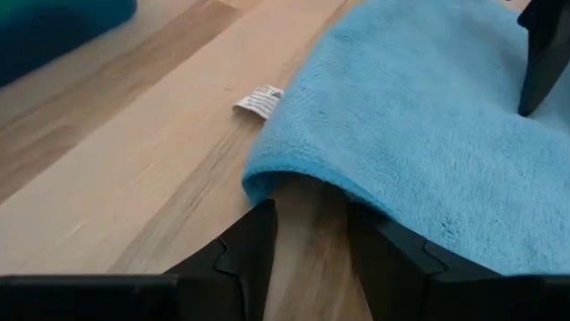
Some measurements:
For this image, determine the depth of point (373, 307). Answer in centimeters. About 8.2 cm.
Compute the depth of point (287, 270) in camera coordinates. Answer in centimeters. About 8.9 cm.
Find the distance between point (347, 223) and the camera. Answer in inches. About 4.0 in.
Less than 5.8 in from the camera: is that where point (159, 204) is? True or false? True.
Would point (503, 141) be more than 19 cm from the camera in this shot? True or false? False.
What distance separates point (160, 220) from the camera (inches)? About 3.6 in.
